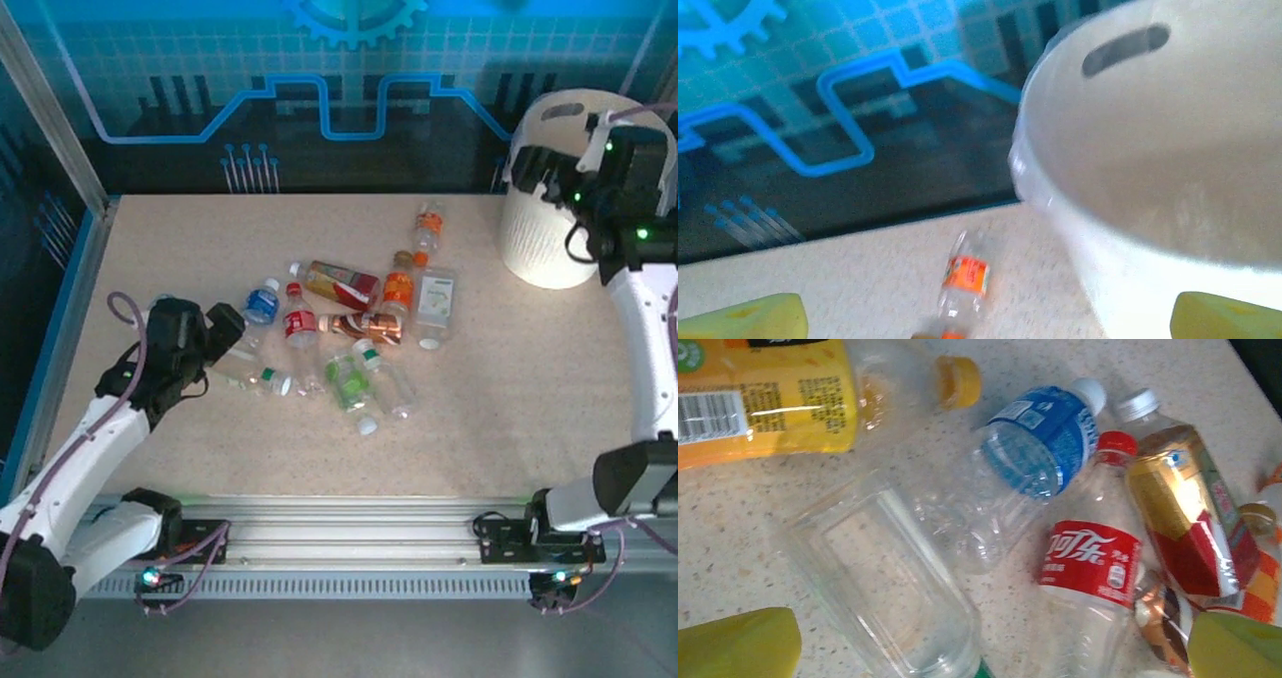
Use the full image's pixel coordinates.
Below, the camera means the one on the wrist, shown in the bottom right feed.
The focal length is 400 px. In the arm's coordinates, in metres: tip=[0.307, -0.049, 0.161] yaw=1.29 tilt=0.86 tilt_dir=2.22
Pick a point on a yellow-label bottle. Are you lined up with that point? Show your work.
Yellow-label bottle: at (764, 394)
Going straight down, the gripper lands at: (866, 596)
Error right in the picture: about -0.048 m
Error up in the picture: about 0.080 m
Picture right, in the arm's axes = (cos(yaw), sin(yaw)) = (cos(1.29), sin(1.29)) = (0.277, 0.961)
Picture up, in the arm's axes = (-sin(yaw), cos(yaw)) = (-0.961, 0.277)
Move = error right * picture right + error up * picture up = -0.048 * (0.277, 0.961) + 0.080 * (-0.961, 0.277) = (-0.090, -0.024) m
Goal = tip + move = (0.307, -0.049) + (-0.090, -0.024) = (0.217, -0.073) m
Length of the move = sqrt((-0.090)^2 + (-0.024)^2) = 0.093 m
Lined up (within 0.02 m)? 0.093 >= 0.02, so no
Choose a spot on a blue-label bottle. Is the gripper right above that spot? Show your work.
Blue-label bottle: at (1037, 440)
Going straight down, the gripper lands at: (866, 596)
Error right in the picture: about 0.088 m
Error up in the picture: about 0.084 m
Picture right, in the arm's axes = (cos(yaw), sin(yaw)) = (cos(1.29), sin(1.29)) = (0.277, 0.961)
Picture up, in the arm's axes = (-sin(yaw), cos(yaw)) = (-0.961, 0.277)
Move = error right * picture right + error up * picture up = 0.088 * (0.277, 0.961) + 0.084 * (-0.961, 0.277) = (-0.056, 0.108) m
Goal = tip + move = (0.307, -0.049) + (-0.056, 0.108) = (0.251, 0.059) m
Length of the move = sqrt((-0.056)^2 + 0.108^2) = 0.122 m
Lined up (within 0.02 m)? 0.122 >= 0.02, so no
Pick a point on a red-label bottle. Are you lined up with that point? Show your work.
Red-label bottle: at (1089, 562)
Going straight down, the gripper lands at: (866, 596)
Error right in the picture: about 0.137 m
Error up in the picture: about 0.016 m
Picture right, in the arm's axes = (cos(yaw), sin(yaw)) = (cos(1.29), sin(1.29)) = (0.277, 0.961)
Picture up, in the arm's axes = (-sin(yaw), cos(yaw)) = (-0.961, 0.277)
Move = error right * picture right + error up * picture up = 0.137 * (0.277, 0.961) + 0.016 * (-0.961, 0.277) = (0.023, 0.136) m
Goal = tip + move = (0.307, -0.049) + (0.023, 0.136) = (0.330, 0.087) m
Length of the move = sqrt(0.023^2 + 0.136^2) = 0.138 m
Lined up (within 0.02 m)? 0.138 >= 0.02, so no
